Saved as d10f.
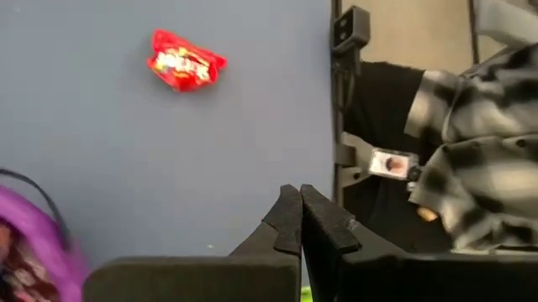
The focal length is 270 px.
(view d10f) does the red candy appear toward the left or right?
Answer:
left
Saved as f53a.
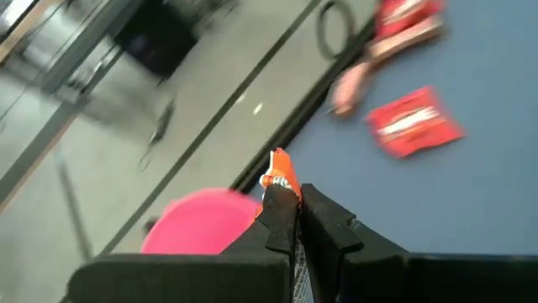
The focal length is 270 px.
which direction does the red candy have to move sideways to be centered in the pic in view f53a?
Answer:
left
